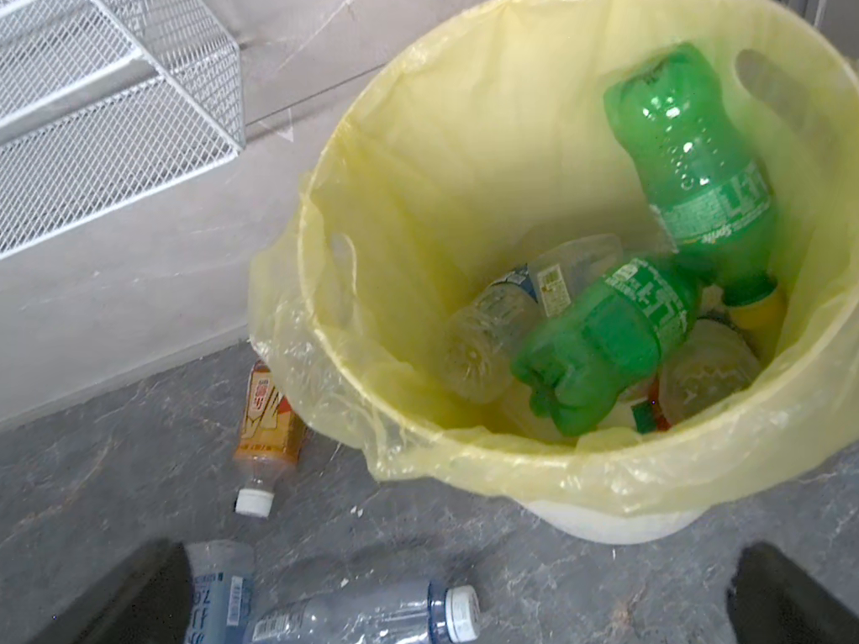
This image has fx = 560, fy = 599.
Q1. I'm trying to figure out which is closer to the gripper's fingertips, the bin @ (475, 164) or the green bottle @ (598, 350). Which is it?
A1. the green bottle

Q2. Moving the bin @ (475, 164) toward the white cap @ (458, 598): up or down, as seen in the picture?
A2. down

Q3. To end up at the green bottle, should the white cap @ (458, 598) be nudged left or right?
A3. right

